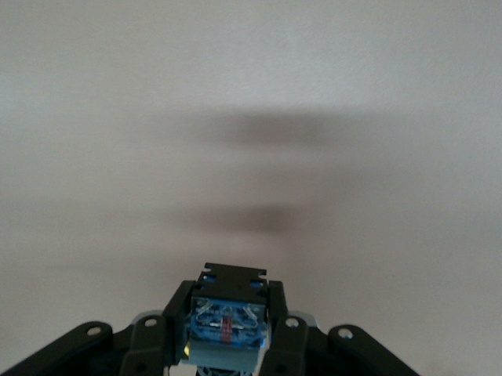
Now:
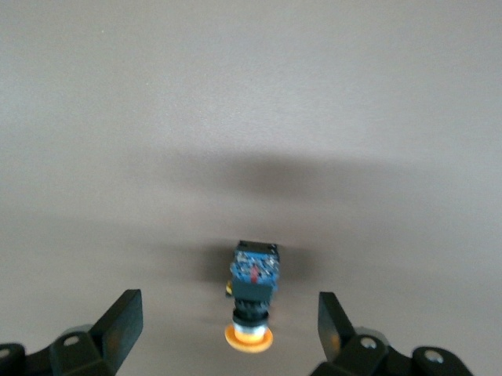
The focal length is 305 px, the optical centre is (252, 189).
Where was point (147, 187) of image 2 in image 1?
[232, 180]
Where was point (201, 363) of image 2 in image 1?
hidden
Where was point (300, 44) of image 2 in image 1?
[358, 48]
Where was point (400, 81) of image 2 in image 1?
[446, 72]
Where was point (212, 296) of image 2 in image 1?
[292, 263]
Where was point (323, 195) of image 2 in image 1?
[381, 174]
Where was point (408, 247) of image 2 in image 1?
[453, 210]
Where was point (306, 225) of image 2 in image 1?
[368, 200]
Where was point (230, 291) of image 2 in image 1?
moved
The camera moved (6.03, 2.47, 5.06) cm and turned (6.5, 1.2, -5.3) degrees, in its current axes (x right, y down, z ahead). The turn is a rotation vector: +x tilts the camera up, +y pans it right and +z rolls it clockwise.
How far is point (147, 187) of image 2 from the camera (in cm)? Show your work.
In image 1: (232, 180)
Lens distortion: small
With the camera's turn undone = (232, 180) rotated by (-6.5, -1.2, 5.3) degrees = (225, 213)
Parallax in x = 225 - 147 = 78 px
Pixels from centre = 225 - 252 = -27 px
Depth = (focal length * move right - pixels from centre * move ahead) / parallax = (305 * 6.03 - (-27) * 5.06) / 78 = (1839.15 - (-136.62)) / 78 = 1975.77 / 78 = 25.3 cm
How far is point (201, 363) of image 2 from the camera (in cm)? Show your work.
In image 1: hidden, so can't triangulate
Depth ≈ 27.2 cm
